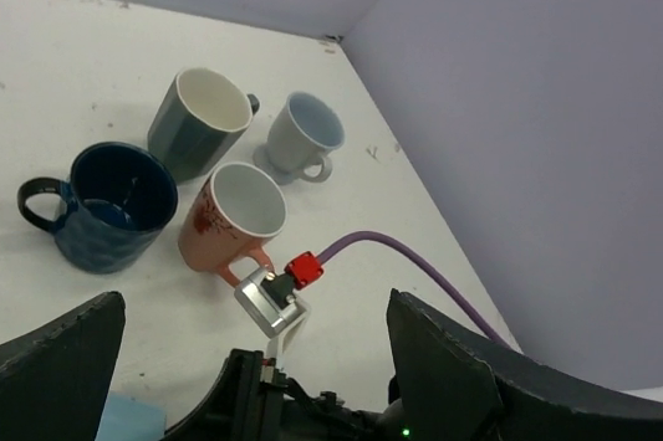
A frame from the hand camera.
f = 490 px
[request] Suppose a pointer is wrongly resting on the salmon-handled cup instead of the blue mug. To fix it, should it slide left or right in the picture?
[reply] left
[request] Which side of the blue mug do I nudge, right or left, so it ends up farther from the middle of the image?
[reply] right
